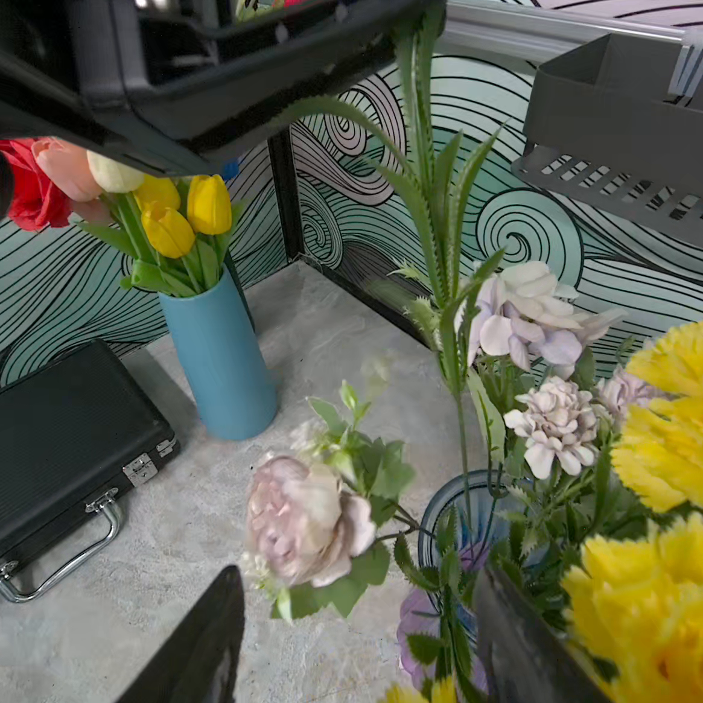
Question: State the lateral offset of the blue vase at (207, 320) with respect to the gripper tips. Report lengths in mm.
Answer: left 149 mm

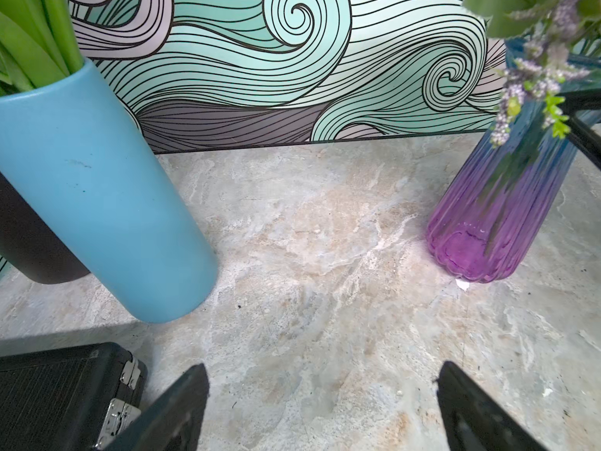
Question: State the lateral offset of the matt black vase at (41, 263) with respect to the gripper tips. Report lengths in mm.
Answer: left 314 mm

